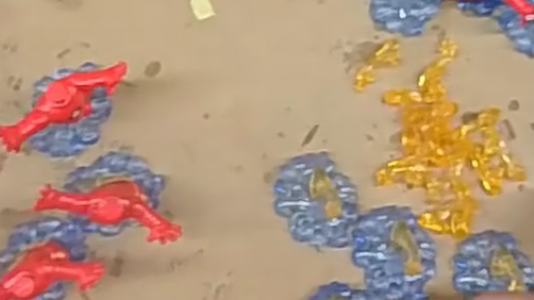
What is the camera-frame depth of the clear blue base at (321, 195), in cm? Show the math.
Opposite edges: (316, 153), (316, 248)
Actual span across the view ≈ 3.8 cm
Span in the image = 248 − 153 = 95 px
Focal length ≈ 780 px
Depth = focal length × actual span ÷ span in the image = 780 × 3.8 ÷ 95 = 31.2 cm
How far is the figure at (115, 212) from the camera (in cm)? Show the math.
Opposite edges: (40, 192), (181, 230)
Actual span across the view ≈ 5.4 cm
Span in the image = √((181 − 40)² + (230 − 192)²) = 146 px
Depth = focal length × actual span ÷ span in the image = 780 × 5.4 ÷ 146 = 28.8 cm
